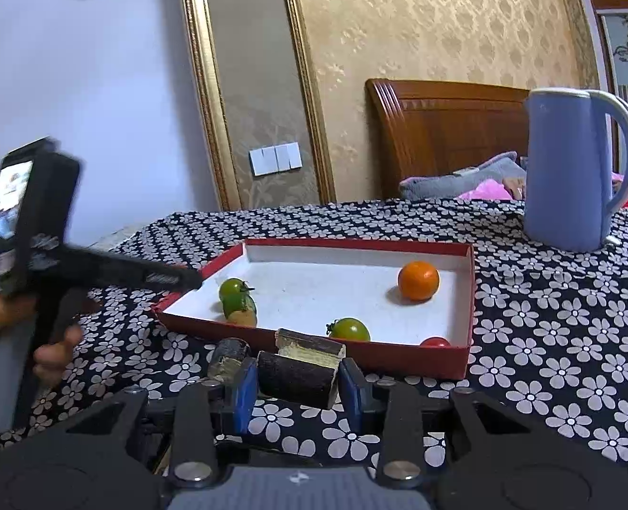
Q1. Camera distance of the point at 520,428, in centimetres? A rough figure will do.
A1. 6 cm

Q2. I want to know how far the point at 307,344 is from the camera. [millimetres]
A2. 142 mm

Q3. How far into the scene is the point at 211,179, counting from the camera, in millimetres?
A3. 1146 mm

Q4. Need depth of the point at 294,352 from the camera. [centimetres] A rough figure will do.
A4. 14 cm

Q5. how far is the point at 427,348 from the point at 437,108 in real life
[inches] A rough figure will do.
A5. 53 in

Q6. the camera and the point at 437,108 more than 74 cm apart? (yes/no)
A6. yes

